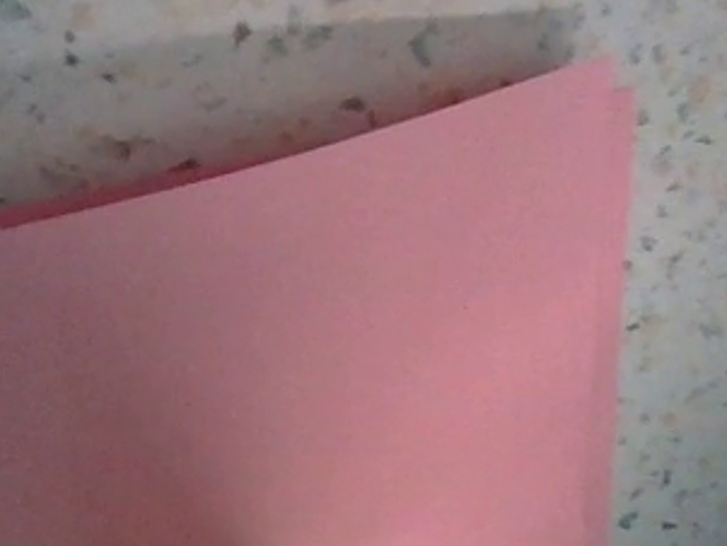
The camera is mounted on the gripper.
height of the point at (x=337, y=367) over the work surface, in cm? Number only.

0.0

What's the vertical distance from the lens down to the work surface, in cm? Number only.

8.5

